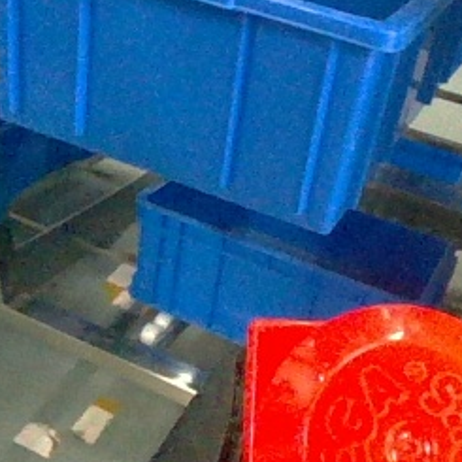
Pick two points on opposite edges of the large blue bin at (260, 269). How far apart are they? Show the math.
Actual span ≈ 43.0 cm
Edge pixels: (140, 251), (440, 298)
Span in the image = √((440 − 140)² + (298 − 251)²) = 304 px
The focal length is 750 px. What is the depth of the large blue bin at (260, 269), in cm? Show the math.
Depth = focal length × actual span ÷ span in the image = 750 × 43.0 ÷ 304 = 106.1 cm
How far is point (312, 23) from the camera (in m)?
0.509
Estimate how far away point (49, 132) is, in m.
0.655
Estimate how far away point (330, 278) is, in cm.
97.6
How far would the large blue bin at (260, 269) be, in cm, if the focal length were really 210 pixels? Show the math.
Depth = focal length × actual span ÷ span in the image = 210 × 43.0 ÷ 304 = 29.7 cm
